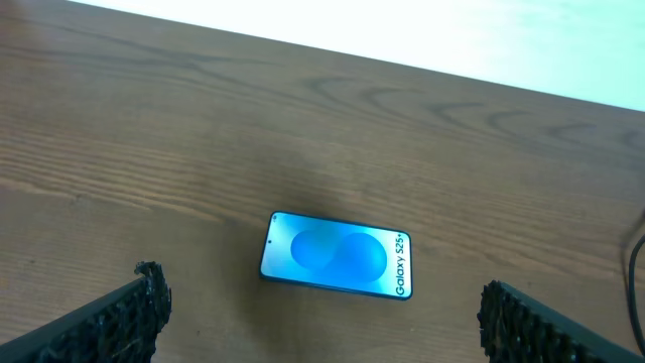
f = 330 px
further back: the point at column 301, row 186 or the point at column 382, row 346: the point at column 301, row 186
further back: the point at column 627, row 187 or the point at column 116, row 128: the point at column 627, row 187
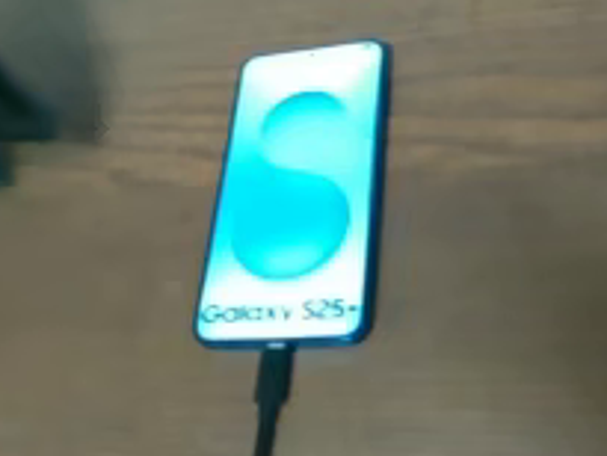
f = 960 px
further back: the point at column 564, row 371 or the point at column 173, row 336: the point at column 173, row 336
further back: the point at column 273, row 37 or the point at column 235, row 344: the point at column 273, row 37
